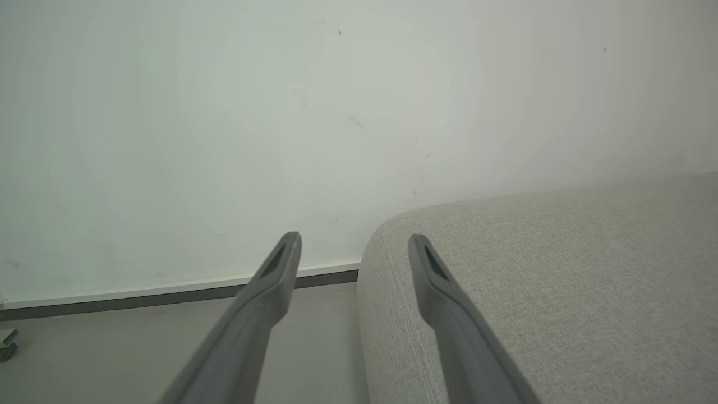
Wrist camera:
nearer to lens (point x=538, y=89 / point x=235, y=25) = Point x=235, y=25.
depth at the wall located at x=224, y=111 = 53 cm.
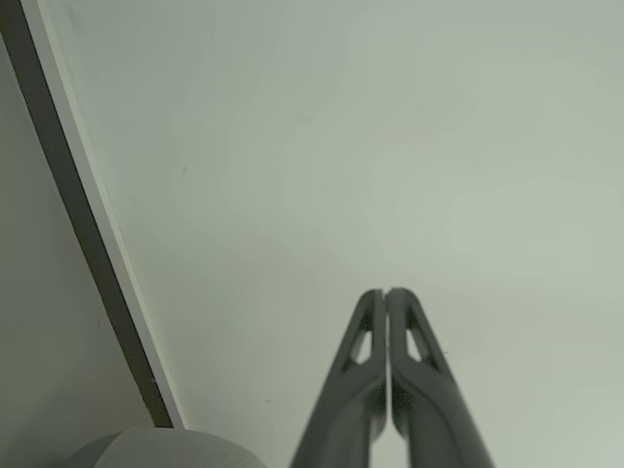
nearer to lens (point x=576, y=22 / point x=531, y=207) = Point x=576, y=22.
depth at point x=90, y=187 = 72 cm.
